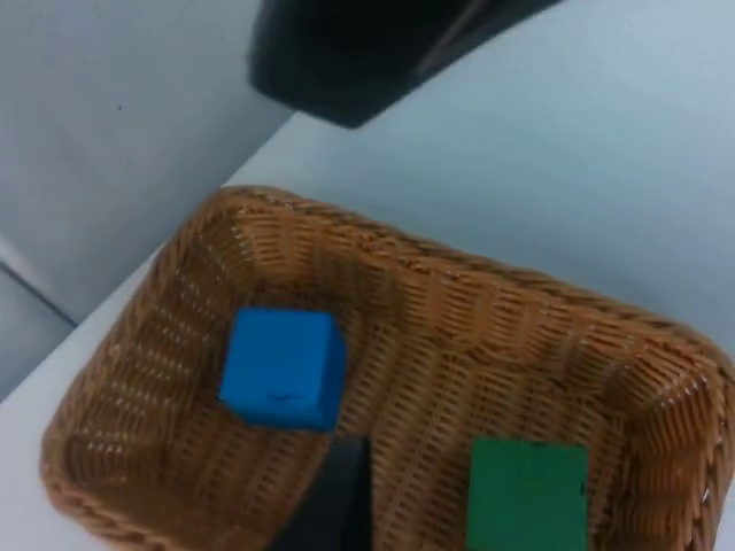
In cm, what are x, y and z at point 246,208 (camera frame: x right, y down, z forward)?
(-7.0, -4.5, 39.4)

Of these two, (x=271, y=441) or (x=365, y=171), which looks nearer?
(x=271, y=441)

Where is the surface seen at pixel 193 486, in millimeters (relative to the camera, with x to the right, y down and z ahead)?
(-95, 106, 378)

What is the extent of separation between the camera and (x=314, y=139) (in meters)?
0.487

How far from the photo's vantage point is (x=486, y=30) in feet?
0.352

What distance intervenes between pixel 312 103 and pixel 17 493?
36.8 cm

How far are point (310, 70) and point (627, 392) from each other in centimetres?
29.3

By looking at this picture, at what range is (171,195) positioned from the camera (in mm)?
486

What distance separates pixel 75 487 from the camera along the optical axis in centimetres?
32.9

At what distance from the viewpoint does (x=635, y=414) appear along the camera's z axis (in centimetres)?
35.9

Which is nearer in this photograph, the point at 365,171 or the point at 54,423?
the point at 54,423

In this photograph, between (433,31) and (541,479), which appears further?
(541,479)

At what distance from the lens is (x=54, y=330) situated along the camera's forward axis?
466 mm

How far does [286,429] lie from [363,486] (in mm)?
299

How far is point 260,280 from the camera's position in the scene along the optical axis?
16.70 inches

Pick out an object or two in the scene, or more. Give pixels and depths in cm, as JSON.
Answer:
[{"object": "blue cube", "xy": [284, 367], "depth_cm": 34.6}, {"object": "green cube", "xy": [527, 497], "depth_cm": 30.6}]

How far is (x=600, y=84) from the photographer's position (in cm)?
47.9

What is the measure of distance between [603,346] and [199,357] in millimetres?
220
